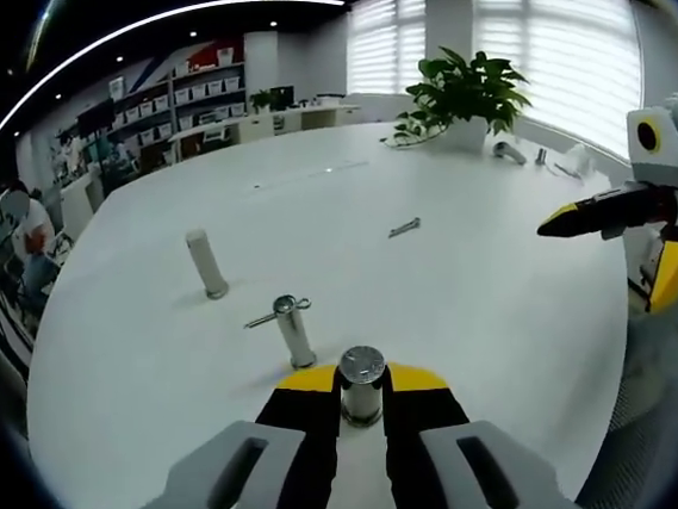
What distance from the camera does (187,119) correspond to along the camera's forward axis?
3.631 metres

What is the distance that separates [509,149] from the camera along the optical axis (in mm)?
647

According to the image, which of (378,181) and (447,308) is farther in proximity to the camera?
(378,181)

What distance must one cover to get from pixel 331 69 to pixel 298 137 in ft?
13.368

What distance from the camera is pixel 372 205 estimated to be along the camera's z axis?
35.9 cm

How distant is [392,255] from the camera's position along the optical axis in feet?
0.857

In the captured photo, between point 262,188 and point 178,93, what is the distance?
16.228 feet

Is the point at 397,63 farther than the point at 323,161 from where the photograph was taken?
Yes

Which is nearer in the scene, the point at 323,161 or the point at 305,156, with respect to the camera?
the point at 323,161

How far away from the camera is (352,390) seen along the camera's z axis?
0.102m

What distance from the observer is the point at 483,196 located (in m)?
0.393

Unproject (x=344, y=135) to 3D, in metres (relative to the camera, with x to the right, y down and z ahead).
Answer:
(0.017, -0.448, 0.874)

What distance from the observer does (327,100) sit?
333.9 centimetres

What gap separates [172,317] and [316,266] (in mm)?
156

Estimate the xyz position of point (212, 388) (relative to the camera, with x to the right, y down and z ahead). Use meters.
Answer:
(-0.092, 0.094, 0.145)

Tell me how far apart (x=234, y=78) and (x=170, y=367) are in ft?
17.503

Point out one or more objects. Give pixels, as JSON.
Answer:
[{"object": "thin wire cotter pin", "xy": [272, 315]}]

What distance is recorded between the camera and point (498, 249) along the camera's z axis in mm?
261
